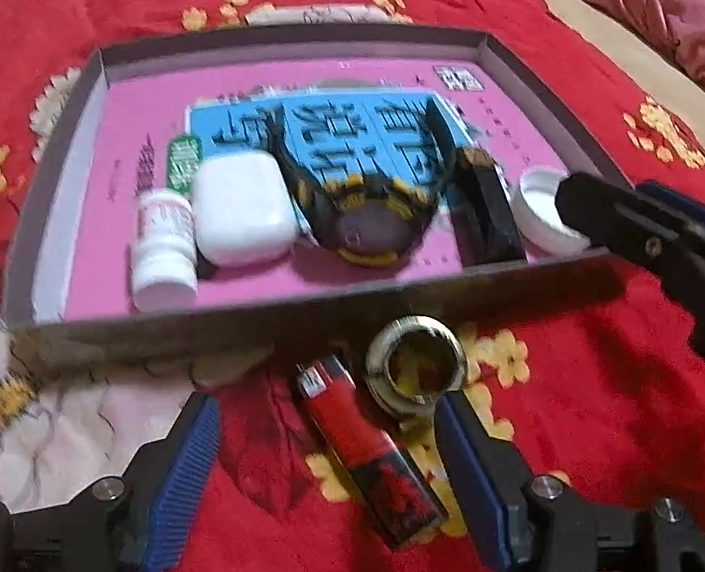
Along the camera's viewing axis, the shallow tray seen at <220, 318> is 14.3 cm out.
Checking the small metal-rimmed jar seen at <415, 365> against point <61, 189>, the farther from the camera turns out to be point <61, 189>.
In this image, the depth of the black bar seen at <486, 206> is roughly 19.1 cm.
The distance of the small metal-rimmed jar seen at <415, 365> from the red lighter seen at <364, 459> is about 3.8 cm.
In this image, the depth of the white pill bottle seen at <162, 250> is roughly 15.5 cm.
The white cap seen at <542, 206> lies at roughly 22.0 cm from the camera.
